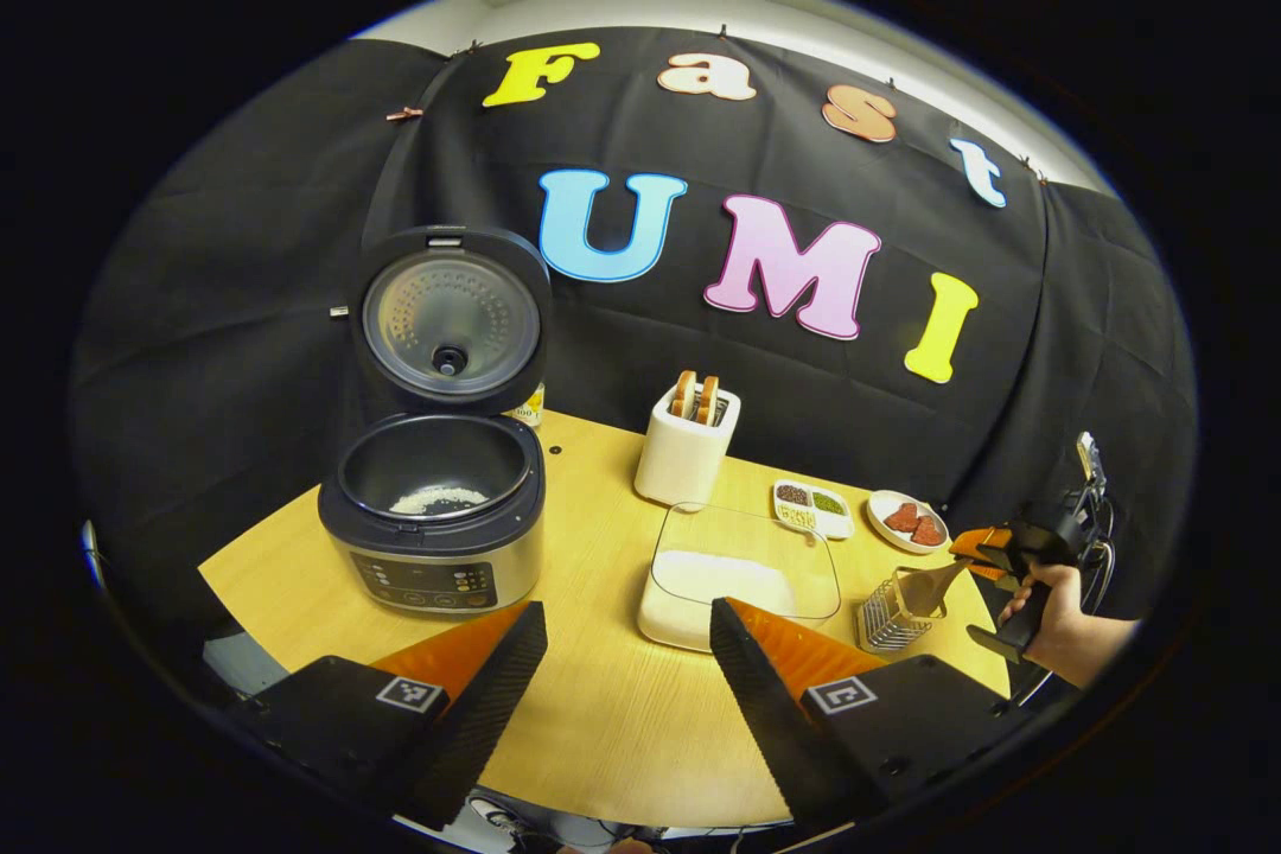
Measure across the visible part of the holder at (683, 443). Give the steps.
Physical size ≈ 11.6 cm
Edge pixels: (646, 435), (725, 455)
Size in pixels = √((725 - 646)² + (455 - 435)²) = 81 px
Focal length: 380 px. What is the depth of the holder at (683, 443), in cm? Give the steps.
Depth = focal length · physical size / size in pixels = 380 · 11.6 / 81 = 54.4 cm
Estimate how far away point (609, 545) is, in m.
0.487
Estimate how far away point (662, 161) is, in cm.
59.1
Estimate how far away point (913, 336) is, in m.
0.626
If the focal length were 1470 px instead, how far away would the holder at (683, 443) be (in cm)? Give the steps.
Depth = focal length · physical size / size in pixels = 1470 · 11.6 / 81 = 210.5 cm
